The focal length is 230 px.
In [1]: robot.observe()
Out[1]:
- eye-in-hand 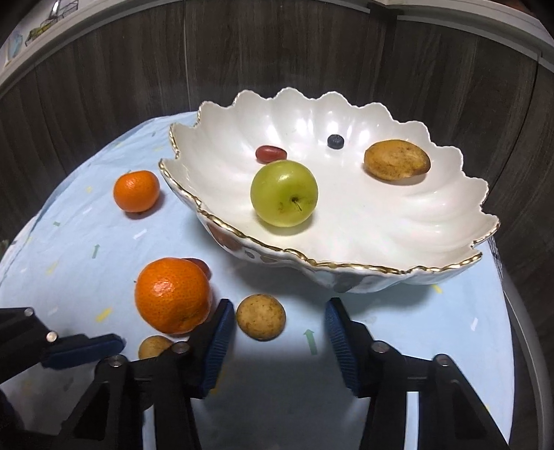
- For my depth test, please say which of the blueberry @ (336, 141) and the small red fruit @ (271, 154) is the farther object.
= blueberry
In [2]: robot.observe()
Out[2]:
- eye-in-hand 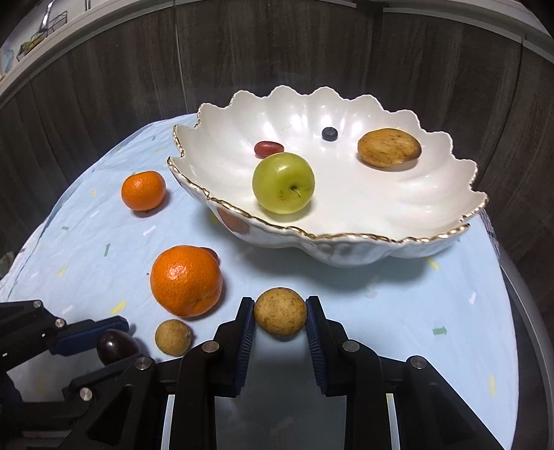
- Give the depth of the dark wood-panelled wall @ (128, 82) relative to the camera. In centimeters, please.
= 34.2
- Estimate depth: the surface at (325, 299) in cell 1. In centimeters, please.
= 13.9
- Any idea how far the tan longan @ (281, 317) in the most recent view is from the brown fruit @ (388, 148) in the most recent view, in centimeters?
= 21.2
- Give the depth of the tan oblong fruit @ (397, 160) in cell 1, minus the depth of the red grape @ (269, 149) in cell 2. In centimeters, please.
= -3.5
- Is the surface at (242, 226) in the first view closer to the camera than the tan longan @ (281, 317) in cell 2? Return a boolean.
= False
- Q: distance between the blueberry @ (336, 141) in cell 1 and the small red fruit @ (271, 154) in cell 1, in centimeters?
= 9.5
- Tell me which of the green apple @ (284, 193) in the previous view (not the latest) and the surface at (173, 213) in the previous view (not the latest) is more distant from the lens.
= surface at (173, 213) in the previous view (not the latest)
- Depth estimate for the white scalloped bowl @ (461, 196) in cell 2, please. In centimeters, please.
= 14.8
